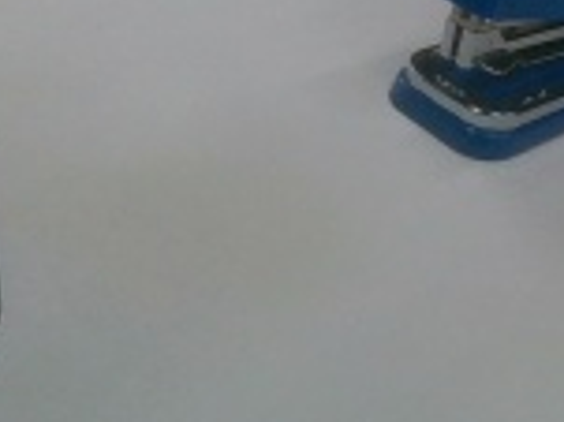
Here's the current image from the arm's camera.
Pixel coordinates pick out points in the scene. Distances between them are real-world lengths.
The direct distance between the spot at pixel x=364, y=72 and the spot at pixel x=558, y=393 works out to 16.1 cm.
The direct distance between the spot at pixel x=349, y=50 and the spot at pixel x=188, y=121 works out to 8.8 cm.
The direct distance between the spot at pixel x=76, y=412 and the spot at pixel x=39, y=386 works out to 1.3 cm.
From where the picture was taken, the spot at pixel x=39, y=386 is about 20.6 cm away.
